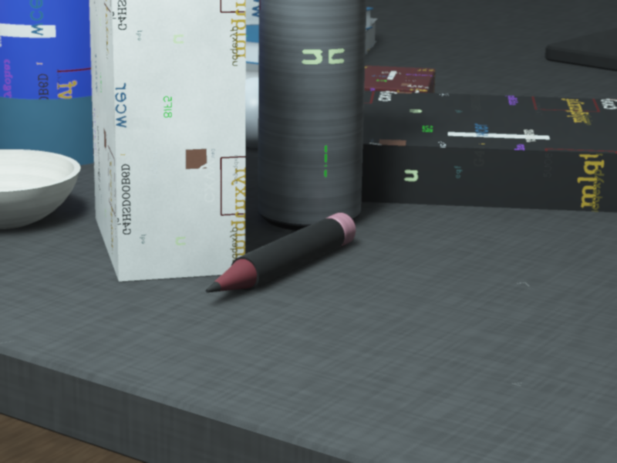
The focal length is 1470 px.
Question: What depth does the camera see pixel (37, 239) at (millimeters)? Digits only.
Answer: 716

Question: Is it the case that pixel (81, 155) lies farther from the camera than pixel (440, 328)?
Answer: Yes.

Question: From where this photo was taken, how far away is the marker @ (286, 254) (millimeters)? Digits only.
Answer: 663

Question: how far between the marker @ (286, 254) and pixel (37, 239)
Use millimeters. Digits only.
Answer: 133

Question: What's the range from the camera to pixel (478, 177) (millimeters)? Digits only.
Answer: 777

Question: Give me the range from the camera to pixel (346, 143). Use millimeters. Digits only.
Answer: 725

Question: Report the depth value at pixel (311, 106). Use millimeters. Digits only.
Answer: 712

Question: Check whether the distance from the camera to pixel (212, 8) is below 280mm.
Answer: No.

